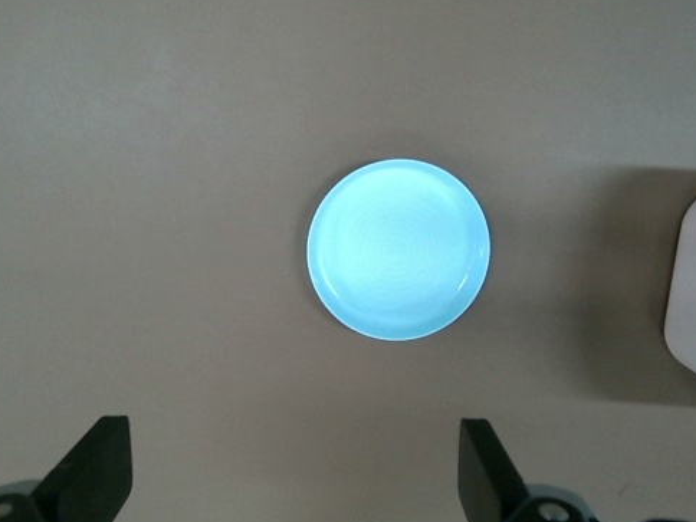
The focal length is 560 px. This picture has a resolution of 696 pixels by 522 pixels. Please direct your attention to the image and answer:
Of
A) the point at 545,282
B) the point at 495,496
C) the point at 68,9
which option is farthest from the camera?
the point at 545,282

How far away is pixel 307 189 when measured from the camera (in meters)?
0.568

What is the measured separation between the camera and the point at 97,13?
20.66 inches

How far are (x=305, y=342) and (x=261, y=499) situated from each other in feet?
0.615

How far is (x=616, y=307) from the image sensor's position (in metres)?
0.613

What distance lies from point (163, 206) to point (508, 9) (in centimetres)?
40.0

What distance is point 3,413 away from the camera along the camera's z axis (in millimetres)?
589

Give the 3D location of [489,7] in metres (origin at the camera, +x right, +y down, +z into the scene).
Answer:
(0.141, -0.253, 0.549)

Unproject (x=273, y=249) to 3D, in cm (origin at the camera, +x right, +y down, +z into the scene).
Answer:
(-7.7, -1.2, 57.7)

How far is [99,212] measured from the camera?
0.558 meters

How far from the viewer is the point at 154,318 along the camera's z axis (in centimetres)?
58.1

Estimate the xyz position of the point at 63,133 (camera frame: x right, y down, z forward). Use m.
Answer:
(-0.285, -0.128, 0.542)

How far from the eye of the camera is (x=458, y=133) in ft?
1.865

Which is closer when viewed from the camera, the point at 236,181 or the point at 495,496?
the point at 495,496

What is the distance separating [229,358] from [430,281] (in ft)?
0.749

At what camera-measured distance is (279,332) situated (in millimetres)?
593

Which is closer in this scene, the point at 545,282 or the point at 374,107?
the point at 374,107

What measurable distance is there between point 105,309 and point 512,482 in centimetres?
53.9

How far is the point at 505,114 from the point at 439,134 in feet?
0.232

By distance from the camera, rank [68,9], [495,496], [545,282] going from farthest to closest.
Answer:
1. [545,282]
2. [68,9]
3. [495,496]

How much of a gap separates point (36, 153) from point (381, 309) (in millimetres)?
386

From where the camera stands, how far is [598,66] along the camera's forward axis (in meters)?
0.566

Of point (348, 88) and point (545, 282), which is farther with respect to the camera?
point (545, 282)
